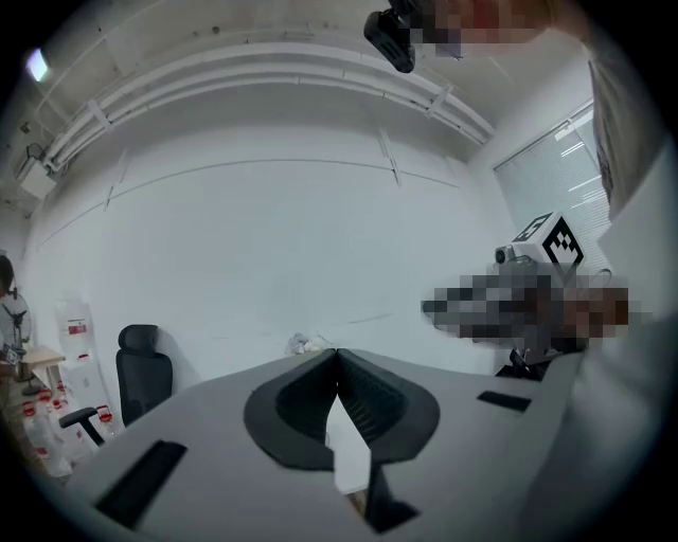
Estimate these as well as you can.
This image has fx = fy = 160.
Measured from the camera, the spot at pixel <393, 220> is 38.8in away.
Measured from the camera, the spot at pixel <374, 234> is 36.8in away.
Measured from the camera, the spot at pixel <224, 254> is 28.7in away.
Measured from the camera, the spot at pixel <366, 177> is 39.0in away.
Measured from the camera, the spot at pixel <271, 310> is 29.5in away.
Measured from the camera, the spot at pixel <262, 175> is 32.8in away.
